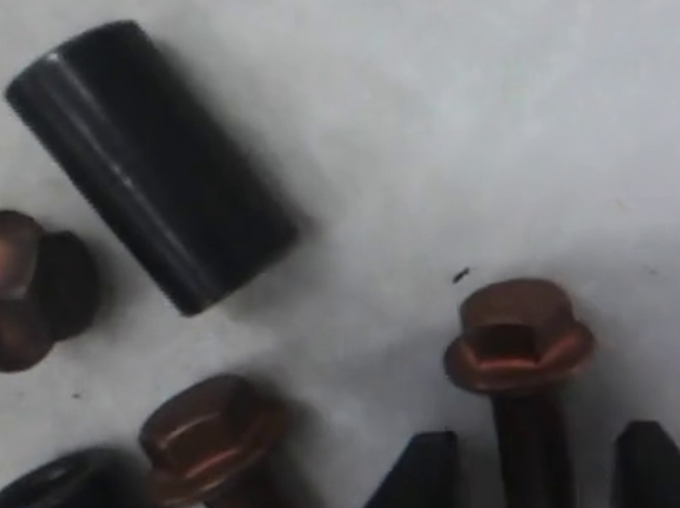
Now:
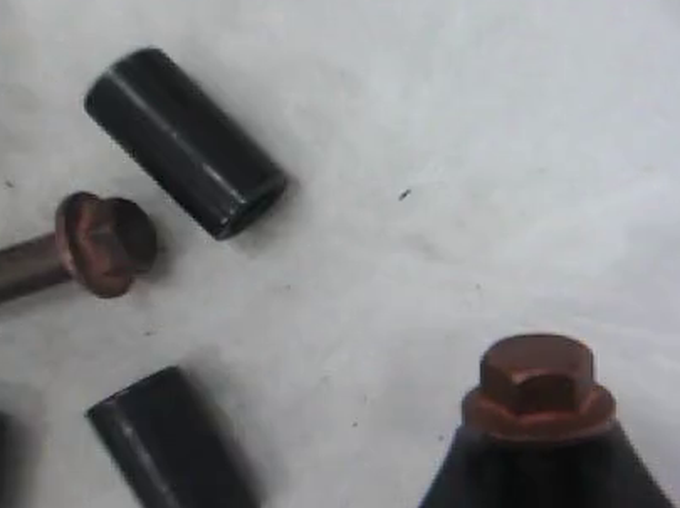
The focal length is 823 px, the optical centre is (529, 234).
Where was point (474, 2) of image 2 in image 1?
[610, 14]
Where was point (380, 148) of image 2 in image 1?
[435, 202]
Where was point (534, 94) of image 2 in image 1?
[668, 162]
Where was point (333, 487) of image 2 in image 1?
out of view
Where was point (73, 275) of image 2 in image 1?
out of view
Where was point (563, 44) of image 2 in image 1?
out of view
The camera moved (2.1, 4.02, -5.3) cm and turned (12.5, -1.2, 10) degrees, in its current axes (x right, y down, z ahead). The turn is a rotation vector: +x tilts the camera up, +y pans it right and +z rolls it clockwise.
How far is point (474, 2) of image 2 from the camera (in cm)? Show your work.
Match in image 1: (610, 14)
Lens distortion: small
Corrected for the turn = (610, 14) rotated by (-12.5, 1.2, -10) degrees = (601, 186)
Shift in y = 186 - 2 = 184 px
Pixels from centre = 186 - 234 = -48 px
Depth = (focal length · move down - pixels from centre · move ahead) / shift = (823 · 4.02 - (-48) · (-5.3)) / 184 = (3308.46 - 254.4) / 184 = 3054.06 / 184 = 16.6 cm
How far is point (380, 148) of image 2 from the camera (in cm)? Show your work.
Match in image 1: (435, 202)
Lens distortion: small
Corrected for the turn = (435, 202) rotated by (-12.5, 1.2, -10) degrees = (463, 398)
Shift in y = 398 - 148 = 250 px
Pixels from centre = 398 - 234 = 164 px
Depth = (focal length · move down - pixels from centre · move ahead) / shift = (823 · 4.02 - 164 · (-5.3)) / 250 = (3308.46 - (-869.2)) / 250 = 4177.66 / 250 = 16.7 cm
